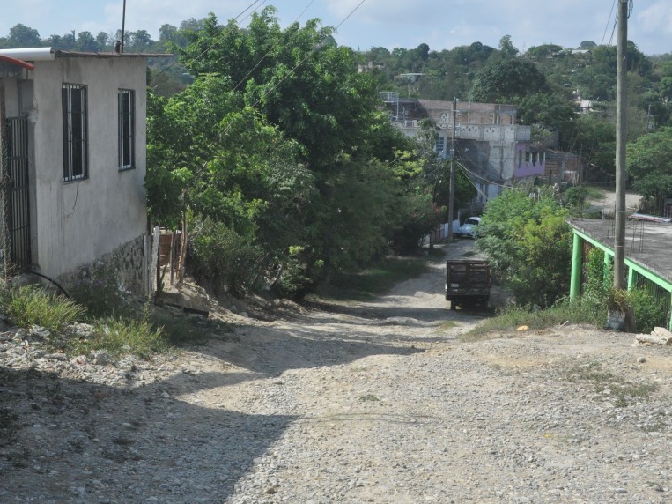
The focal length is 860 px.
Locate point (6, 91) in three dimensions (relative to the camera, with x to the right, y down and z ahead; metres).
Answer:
(-4.50, -2.20, 11.80)

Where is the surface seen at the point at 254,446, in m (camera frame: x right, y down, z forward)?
(-0.79, 1.86, 8.29)

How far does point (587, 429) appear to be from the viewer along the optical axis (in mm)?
9298

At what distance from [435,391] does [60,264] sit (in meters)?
6.04

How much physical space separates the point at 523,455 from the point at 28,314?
6103mm

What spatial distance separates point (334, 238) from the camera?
28.8 meters

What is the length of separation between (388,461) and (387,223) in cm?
2667

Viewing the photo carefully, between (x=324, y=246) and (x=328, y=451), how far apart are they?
21.1 metres

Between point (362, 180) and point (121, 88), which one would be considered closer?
point (121, 88)

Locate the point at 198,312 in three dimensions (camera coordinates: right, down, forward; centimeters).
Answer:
(-274, 120, 1724)

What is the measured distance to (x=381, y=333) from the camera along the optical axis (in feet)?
69.2

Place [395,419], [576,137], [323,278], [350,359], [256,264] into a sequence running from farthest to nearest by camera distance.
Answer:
[576,137] > [323,278] > [256,264] > [350,359] > [395,419]

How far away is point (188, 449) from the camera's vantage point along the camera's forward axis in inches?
313

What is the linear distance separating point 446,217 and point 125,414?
160ft

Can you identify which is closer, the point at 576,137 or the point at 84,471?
the point at 84,471

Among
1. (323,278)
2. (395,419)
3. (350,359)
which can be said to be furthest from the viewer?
(323,278)

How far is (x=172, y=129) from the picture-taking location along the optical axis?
18.4 meters

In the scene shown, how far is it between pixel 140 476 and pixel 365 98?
23836mm

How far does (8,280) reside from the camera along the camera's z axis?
11.3 metres

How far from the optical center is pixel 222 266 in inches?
935

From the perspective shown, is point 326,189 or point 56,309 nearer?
point 56,309

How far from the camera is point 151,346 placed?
11754 millimetres

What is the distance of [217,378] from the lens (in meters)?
11.4
